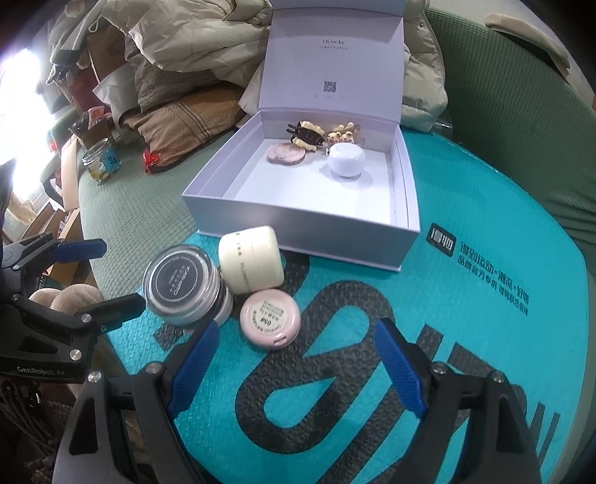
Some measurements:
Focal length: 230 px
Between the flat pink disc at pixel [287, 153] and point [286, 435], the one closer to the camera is point [286, 435].
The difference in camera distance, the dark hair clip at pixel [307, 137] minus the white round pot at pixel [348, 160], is 1.6 in.
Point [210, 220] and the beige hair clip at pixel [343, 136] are 8.1 in apart.
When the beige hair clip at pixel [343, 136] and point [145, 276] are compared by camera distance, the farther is the beige hair clip at pixel [343, 136].
